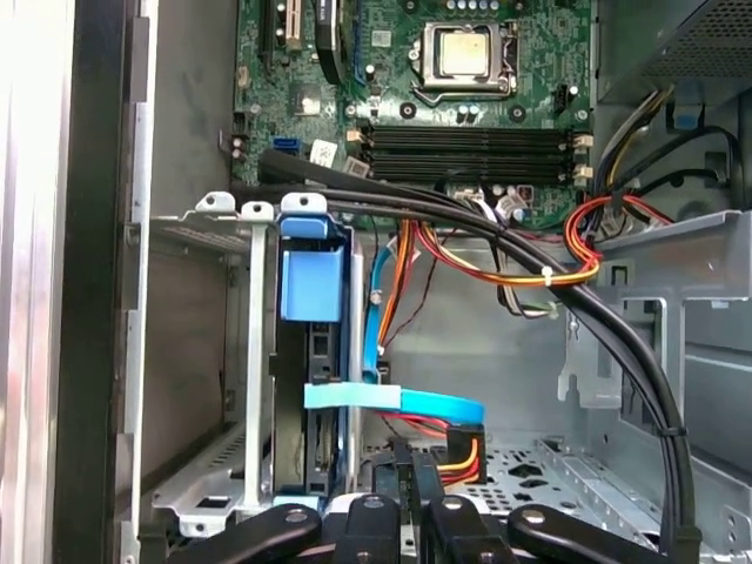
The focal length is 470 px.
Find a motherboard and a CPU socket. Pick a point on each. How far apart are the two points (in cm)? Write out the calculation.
Motherboard: pixel (450, 94), depth ≈ 31.6 cm
CPU socket: pixel (461, 58), depth ≈ 31.3 cm
Offset in the image plane ≈ 2.4 cm
Depth offset = 31.6 - 31.3 = 0.3 cm
Total distance = √(offset in the image plane² + depth offset²) = √(2.4² + 0.3²) = 2.4 cm
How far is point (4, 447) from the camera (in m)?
0.147
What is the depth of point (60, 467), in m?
0.158
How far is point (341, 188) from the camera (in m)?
0.248
